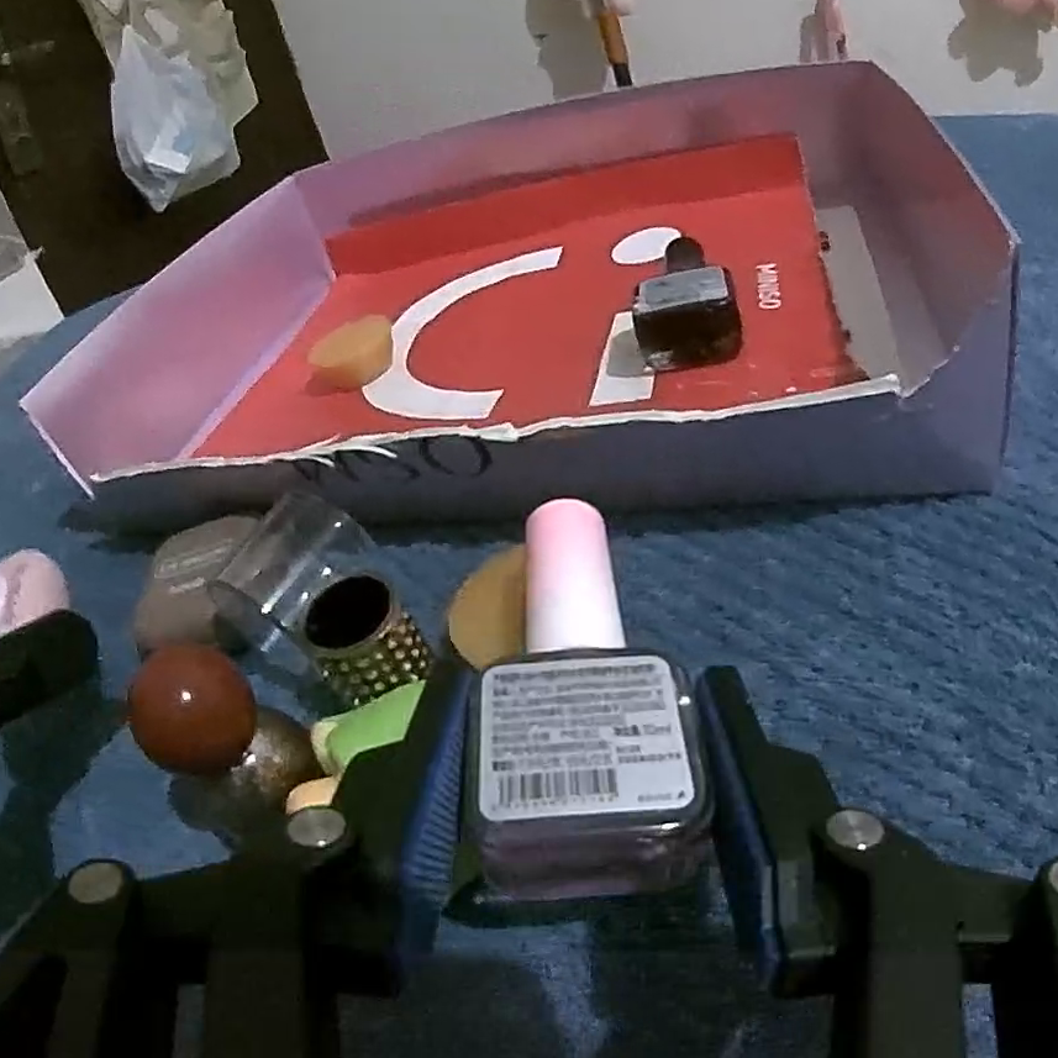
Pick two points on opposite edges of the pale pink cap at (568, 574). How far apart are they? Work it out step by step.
Real size ≈ 1.6 cm
Opposite edges: (526, 577), (613, 572)
Size in pixels = √((613 - 526)² + (577 - 572)²) = 87 px
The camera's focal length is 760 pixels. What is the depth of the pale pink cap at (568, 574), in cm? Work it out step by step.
Depth = focal length × real size / size in pixels = 760 × 1.6 / 87 = 14.0 cm
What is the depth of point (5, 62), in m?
0.678
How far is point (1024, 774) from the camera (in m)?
0.119
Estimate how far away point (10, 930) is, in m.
0.137
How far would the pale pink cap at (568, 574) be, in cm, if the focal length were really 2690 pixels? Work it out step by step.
Depth = focal length × real size / size in pixels = 2690 × 1.6 / 87 = 49.5 cm
